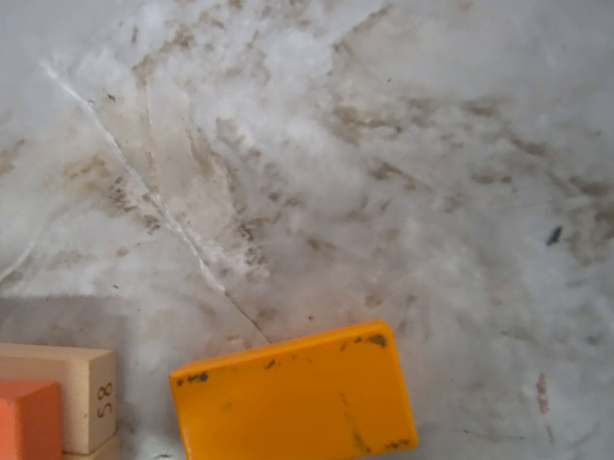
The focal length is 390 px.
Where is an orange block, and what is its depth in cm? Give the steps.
Position in the image: (303, 402)
Opposite edges: (180, 431), (403, 382)
Size in the image = √((403 − 180)² + (431 − 382)²) = 228 px
Physical size ≈ 5.7 cm
Distance from the camera = focal length × physical size / size in the image = 390 × 5.7 / 228 = 9.8 cm
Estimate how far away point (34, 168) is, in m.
0.12
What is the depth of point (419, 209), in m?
0.10
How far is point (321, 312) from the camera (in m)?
0.11
